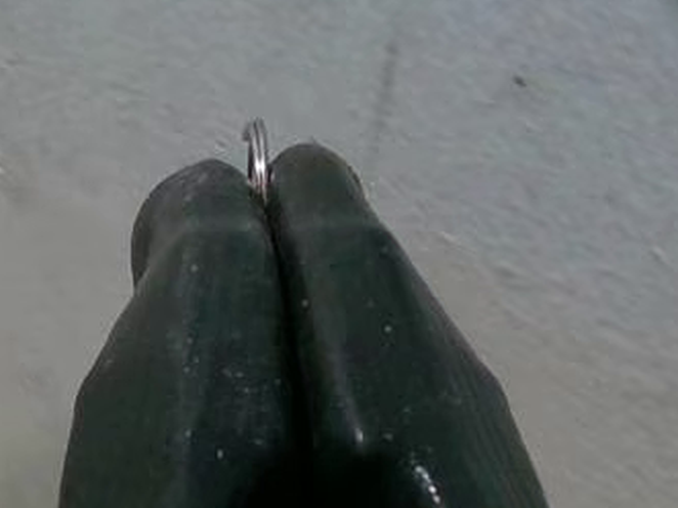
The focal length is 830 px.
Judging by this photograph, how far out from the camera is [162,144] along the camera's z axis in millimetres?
234

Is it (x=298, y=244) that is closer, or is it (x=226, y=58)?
(x=298, y=244)

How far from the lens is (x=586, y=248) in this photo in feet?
0.58

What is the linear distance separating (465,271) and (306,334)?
5.07 inches

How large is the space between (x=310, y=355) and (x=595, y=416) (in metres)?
0.14

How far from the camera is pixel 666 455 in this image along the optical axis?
0.612 ft

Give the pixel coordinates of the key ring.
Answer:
(257, 160)

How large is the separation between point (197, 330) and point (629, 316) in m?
0.13

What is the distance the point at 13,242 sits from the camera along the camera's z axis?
0.31 metres

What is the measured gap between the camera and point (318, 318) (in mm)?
70

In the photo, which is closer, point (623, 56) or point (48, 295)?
point (623, 56)

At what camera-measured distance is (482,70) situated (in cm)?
17.0

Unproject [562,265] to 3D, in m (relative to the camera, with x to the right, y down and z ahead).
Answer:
(0.045, 0.002, 0.180)

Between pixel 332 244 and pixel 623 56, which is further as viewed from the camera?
pixel 623 56

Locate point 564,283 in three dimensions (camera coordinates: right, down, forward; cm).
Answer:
(4.5, 0.5, 18.2)

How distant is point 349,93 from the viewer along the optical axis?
0.19m

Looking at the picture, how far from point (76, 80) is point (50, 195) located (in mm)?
53

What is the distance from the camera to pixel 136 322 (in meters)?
0.07
